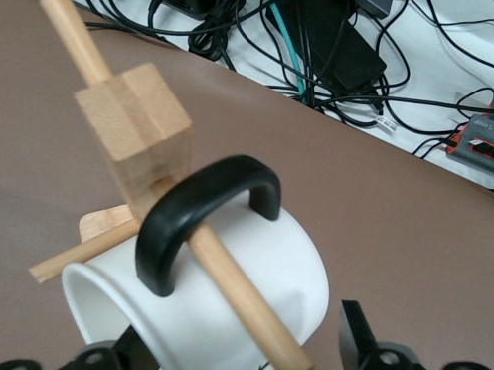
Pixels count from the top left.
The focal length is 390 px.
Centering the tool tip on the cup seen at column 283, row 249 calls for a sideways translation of 0.013 m to the right.
